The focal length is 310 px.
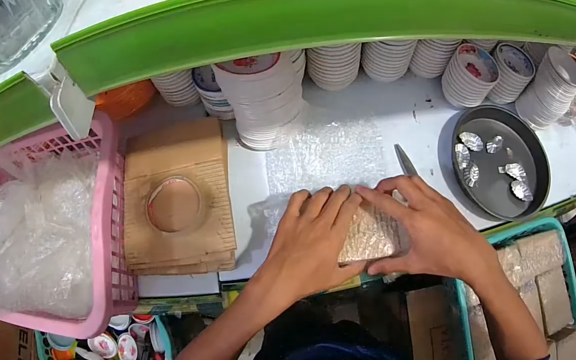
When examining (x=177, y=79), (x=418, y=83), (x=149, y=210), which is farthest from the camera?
(x=418, y=83)

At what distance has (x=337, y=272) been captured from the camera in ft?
1.12

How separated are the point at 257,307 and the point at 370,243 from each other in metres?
0.15

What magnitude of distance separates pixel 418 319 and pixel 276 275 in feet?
1.44

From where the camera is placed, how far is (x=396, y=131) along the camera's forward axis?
0.49 metres

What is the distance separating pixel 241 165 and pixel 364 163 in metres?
0.20

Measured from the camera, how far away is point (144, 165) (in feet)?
1.43

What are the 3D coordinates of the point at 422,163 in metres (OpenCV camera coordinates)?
(0.221, -0.025, 0.471)

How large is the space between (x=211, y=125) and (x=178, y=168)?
3.43 inches

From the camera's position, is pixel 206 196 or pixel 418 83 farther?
pixel 418 83

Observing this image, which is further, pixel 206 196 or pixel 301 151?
pixel 301 151

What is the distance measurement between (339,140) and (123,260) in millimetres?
379

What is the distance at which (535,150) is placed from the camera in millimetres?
465

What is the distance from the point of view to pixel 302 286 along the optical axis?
31.8 cm

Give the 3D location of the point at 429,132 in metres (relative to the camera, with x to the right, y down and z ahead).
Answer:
(0.246, -0.081, 0.493)

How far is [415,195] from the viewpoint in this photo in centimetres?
31.7

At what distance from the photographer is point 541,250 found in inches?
17.99

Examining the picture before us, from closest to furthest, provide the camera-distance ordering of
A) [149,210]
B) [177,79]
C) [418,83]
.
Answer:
[149,210] → [177,79] → [418,83]

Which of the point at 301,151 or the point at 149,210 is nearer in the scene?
the point at 149,210

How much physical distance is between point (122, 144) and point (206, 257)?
0.25m

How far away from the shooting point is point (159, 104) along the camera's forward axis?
0.50m

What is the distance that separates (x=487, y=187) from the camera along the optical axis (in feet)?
1.46

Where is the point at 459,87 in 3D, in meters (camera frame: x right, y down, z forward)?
(0.299, -0.160, 0.460)
